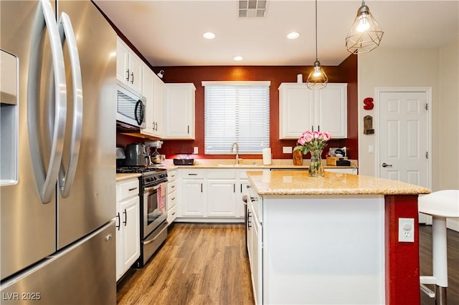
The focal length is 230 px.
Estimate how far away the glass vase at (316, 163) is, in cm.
199.8
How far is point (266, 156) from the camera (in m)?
4.051
